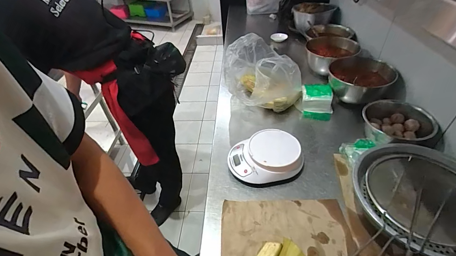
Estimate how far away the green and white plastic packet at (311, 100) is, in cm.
82.8
